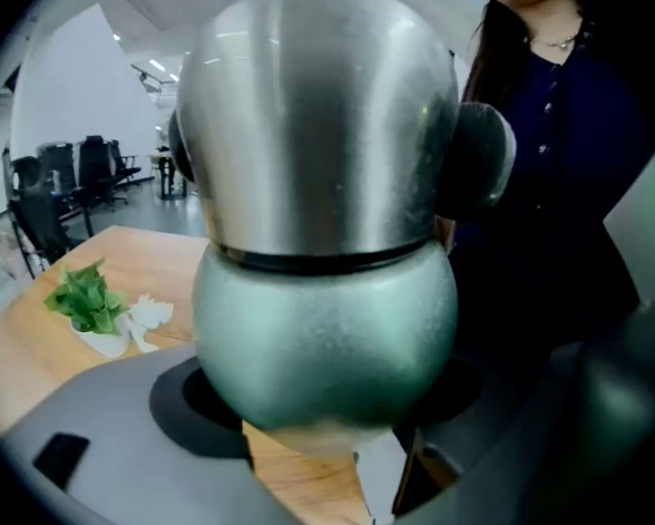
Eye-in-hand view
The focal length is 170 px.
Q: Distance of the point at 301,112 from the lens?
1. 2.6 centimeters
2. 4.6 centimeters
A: 1.
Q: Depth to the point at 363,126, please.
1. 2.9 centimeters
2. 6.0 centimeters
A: 1.
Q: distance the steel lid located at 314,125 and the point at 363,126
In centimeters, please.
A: 1.0 centimeters
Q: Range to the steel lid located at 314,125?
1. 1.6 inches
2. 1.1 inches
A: 2.
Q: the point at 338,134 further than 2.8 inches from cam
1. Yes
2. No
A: 2.
